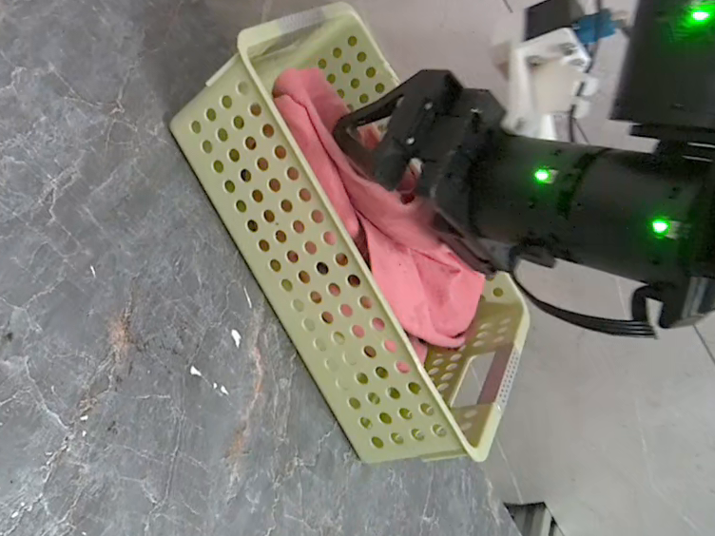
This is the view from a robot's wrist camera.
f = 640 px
Q1. What's the camera-distance offset of the spot at (680, 468) beyond the spot at (418, 82)?
A1. 25.3 cm

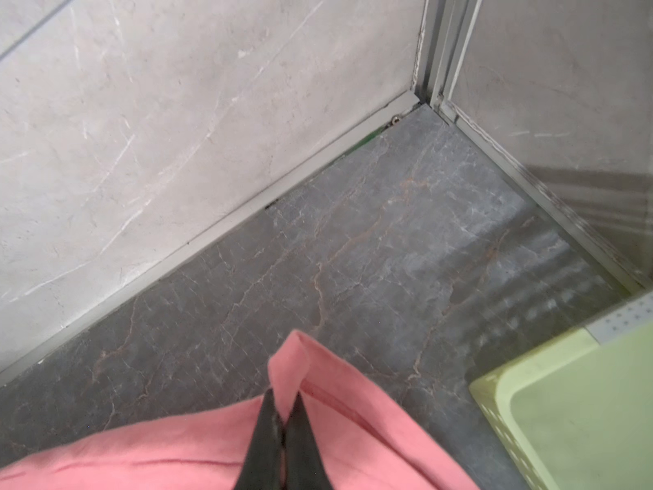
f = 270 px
Q2. What's the camera-distance offset of the spot at (212, 249) beyond the spot at (535, 421)?
A2. 9.5 cm

